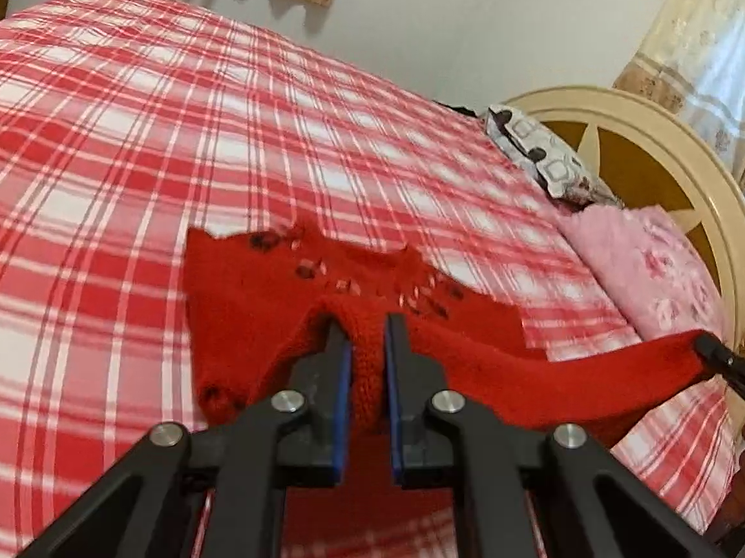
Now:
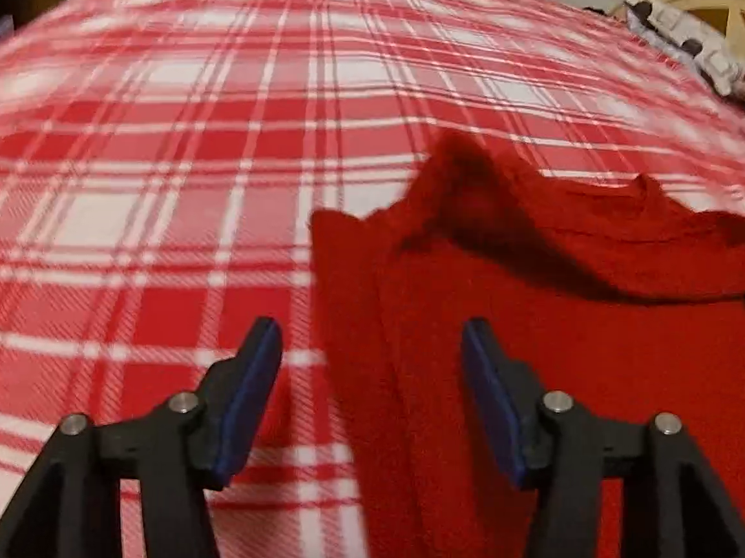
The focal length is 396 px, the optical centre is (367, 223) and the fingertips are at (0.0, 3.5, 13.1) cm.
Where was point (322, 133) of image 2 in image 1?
[199, 188]
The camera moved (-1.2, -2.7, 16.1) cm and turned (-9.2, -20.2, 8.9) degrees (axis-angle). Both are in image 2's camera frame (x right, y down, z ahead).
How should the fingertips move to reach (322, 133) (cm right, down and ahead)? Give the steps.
Match in image 1: (199, 188)
Lens distortion: too large to triangulate
Depth by eye ≈ 23.4 cm
Right of the camera ≈ -2.7 cm
Down from the camera ≈ -5.5 cm
From the fingertips = (right, down, depth) - fingertips = (-2.7, -5.5, 23.4) - (0.0, 3.5, 13.1) = (-2.7, -9.0, 10.3) cm
Between the fingers? no
